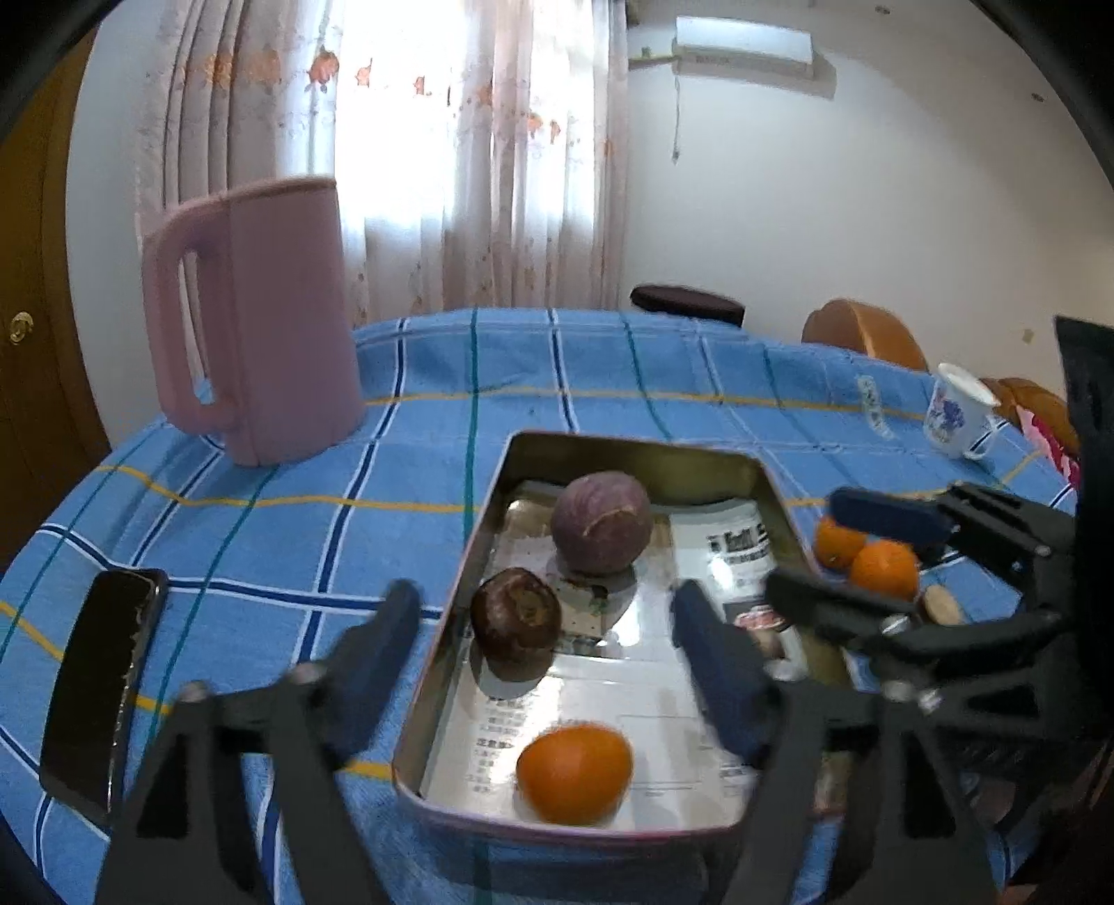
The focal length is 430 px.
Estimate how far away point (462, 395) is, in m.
0.379
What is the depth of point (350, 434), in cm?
32.9
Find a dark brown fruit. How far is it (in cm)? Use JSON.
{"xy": [514, 622], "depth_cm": 15.4}
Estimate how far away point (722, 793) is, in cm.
11.6
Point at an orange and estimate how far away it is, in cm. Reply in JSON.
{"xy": [576, 770], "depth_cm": 10.3}
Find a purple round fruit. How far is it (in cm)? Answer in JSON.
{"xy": [601, 521], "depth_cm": 18.4}
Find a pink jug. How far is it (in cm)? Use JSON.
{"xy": [260, 317], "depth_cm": 23.3}
